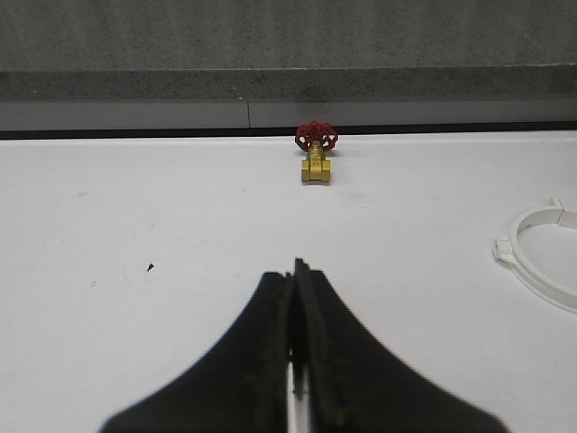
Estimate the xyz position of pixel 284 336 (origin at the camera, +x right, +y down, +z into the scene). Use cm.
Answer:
(-0.1, 2.3, 8.9)

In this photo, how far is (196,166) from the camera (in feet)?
1.876

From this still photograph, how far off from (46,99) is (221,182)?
0.849 ft

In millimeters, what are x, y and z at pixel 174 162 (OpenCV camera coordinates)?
(-145, -69, 578)

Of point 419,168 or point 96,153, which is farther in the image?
point 96,153

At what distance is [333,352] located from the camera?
3.18 inches

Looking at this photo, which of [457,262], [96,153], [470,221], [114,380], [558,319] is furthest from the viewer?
[96,153]

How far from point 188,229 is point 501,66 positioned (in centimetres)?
41.4

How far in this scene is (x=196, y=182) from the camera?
547mm

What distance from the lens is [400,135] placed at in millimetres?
611

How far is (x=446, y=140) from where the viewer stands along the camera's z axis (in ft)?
1.962

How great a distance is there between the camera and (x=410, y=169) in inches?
21.79

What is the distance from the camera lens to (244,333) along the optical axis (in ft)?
0.294

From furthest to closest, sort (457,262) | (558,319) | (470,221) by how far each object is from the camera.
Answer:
(470,221) → (457,262) → (558,319)

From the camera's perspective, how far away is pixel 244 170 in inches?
22.18

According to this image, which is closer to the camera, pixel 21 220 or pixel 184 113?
pixel 21 220

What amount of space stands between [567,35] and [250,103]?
39.9 centimetres

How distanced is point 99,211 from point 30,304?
0.416 ft

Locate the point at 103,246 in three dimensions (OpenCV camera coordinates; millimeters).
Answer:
(-189, 30, 472)

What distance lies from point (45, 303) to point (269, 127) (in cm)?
34.2

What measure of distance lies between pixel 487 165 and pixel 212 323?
379mm

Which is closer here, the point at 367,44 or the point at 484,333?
the point at 484,333

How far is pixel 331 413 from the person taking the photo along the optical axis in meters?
0.065
